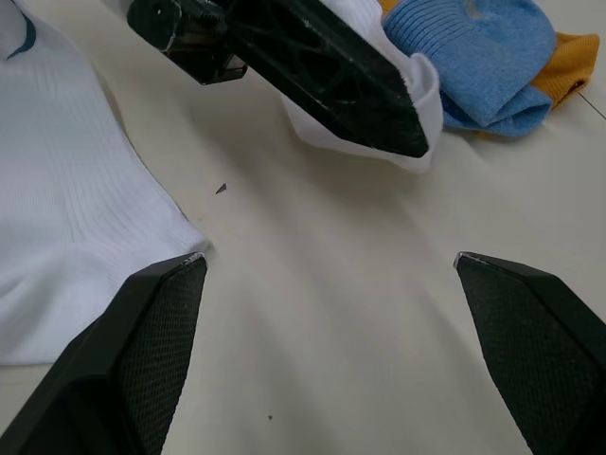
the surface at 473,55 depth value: 8.1 inches
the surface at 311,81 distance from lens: 4.7 inches
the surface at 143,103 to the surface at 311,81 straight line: 4.8 inches
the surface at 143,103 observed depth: 7.8 inches
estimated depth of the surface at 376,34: 8.1 inches
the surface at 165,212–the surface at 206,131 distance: 2.0 inches
